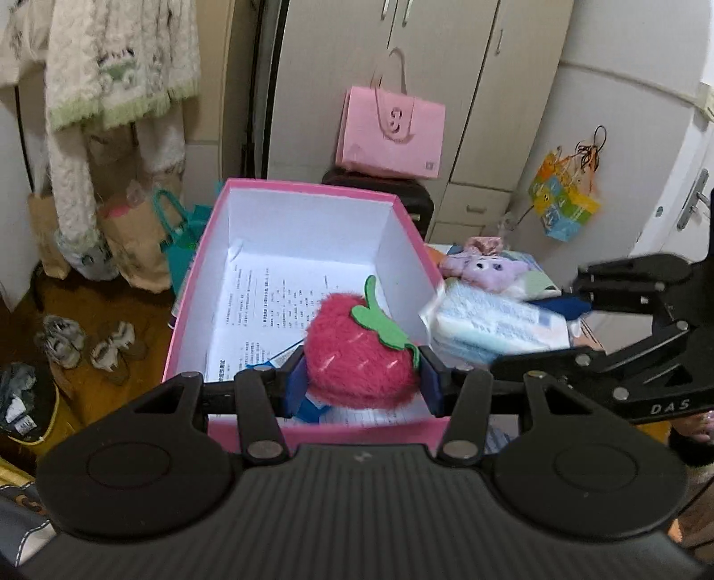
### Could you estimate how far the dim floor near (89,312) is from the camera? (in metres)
Looks like 0.963 metres.

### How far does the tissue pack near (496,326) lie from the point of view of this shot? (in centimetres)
Roughly 16.8 centimetres.

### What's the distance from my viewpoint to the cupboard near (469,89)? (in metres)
Depth: 0.981 metres.

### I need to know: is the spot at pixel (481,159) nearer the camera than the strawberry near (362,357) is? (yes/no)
no

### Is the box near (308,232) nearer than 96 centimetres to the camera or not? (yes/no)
yes

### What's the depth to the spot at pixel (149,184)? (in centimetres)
Roughly 89.5 centimetres.

